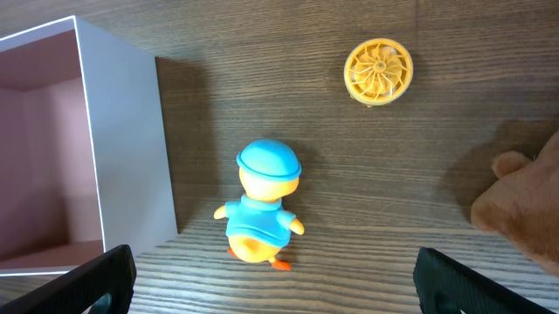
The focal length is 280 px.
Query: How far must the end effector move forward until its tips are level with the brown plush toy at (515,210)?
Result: 7.8 cm
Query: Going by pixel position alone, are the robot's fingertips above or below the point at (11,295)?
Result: above
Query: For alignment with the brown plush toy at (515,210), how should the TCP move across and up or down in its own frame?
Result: right: 15.2 cm / down: 3.5 cm
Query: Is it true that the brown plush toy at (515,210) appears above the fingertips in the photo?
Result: yes
